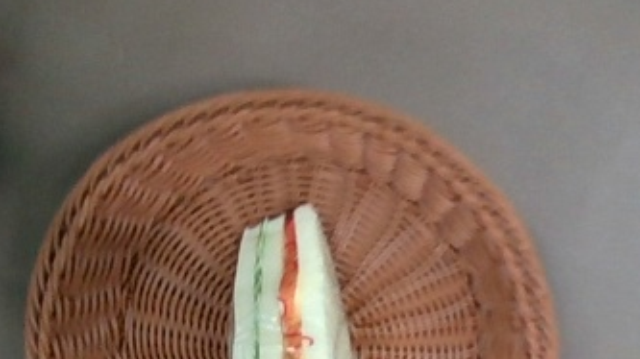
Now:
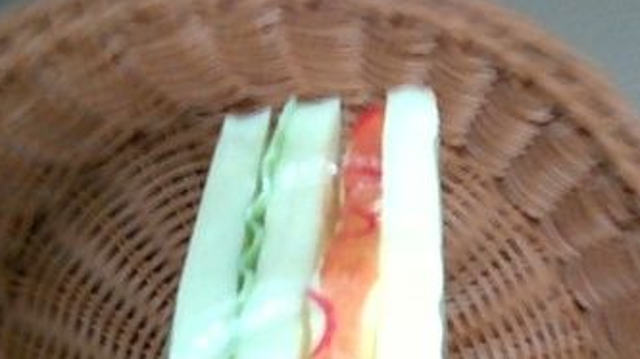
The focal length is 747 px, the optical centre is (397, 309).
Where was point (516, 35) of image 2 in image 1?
[366, 114]
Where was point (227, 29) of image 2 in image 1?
[216, 137]
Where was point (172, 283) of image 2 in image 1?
[215, 280]
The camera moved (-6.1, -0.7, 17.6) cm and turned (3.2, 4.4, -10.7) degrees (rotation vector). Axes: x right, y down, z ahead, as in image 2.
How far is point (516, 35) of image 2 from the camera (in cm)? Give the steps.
In image 1: (366, 114)
Lens distortion: small
Corrected for the turn = (366, 114) rotated by (-3.2, -4.4, 10.7) degrees = (342, 149)
Disparity in x = 342 - 516 = -174 px
Pixels from centre = 342 - 397 = -55 px
Depth = (focal length × move right - pixels from centre × move ahead) / disparity = (747 × (-6.1) - (-55) × 17.6) / (-174) = (-4556.7 - (-968)) / (-174) = -3588.7 / (-174) = 20.6 cm
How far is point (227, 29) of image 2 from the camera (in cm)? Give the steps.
In image 1: (216, 137)
Lens distortion: small
Corrected for the turn = (216, 137) rotated by (-3.2, -4.4, 10.7) degrees = (189, 141)
Disparity in y = 141 - 29 = 112 px
Pixels from centre = 141 - 309 = -168 px
Depth = (focal length × move down - pixels from centre × move ahead) / disparity = (747 × (-0.7) - (-168) × 17.6) / 112 = (-522.9 - (-2956.8)) / 112 = 2433.9 / 112 = 21.7 cm
